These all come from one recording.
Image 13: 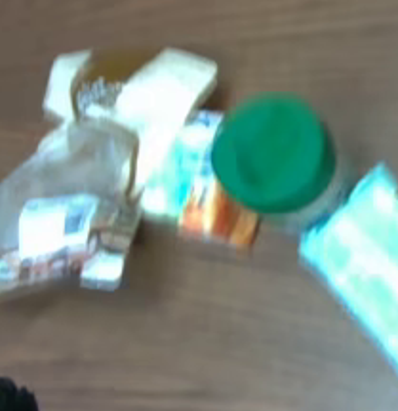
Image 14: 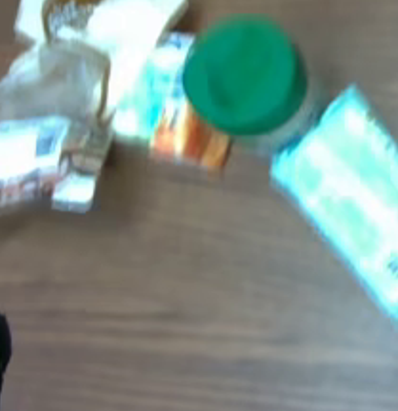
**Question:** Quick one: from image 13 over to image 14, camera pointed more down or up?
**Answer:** down

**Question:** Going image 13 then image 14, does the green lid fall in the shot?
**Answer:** no

